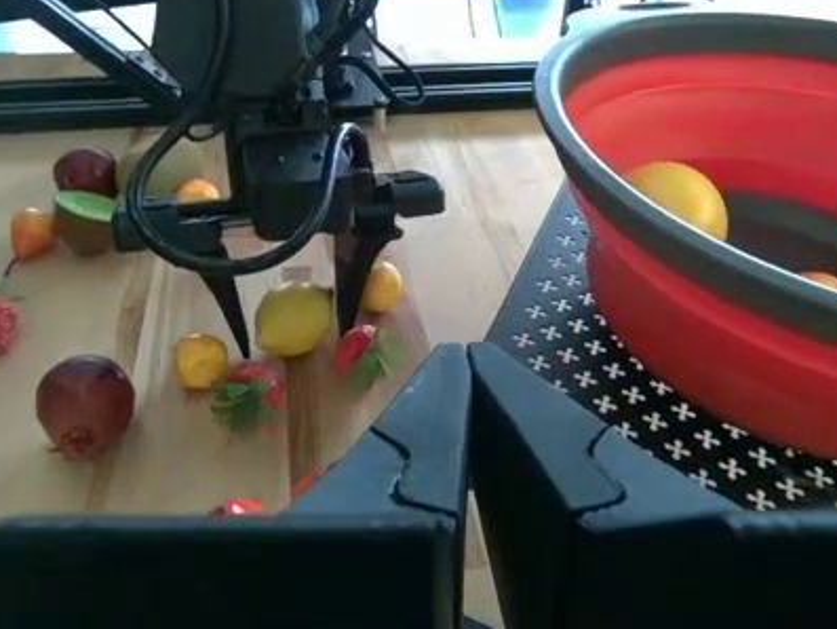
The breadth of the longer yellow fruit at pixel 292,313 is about four centimetres.
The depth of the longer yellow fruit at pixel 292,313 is thirty-nine centimetres.
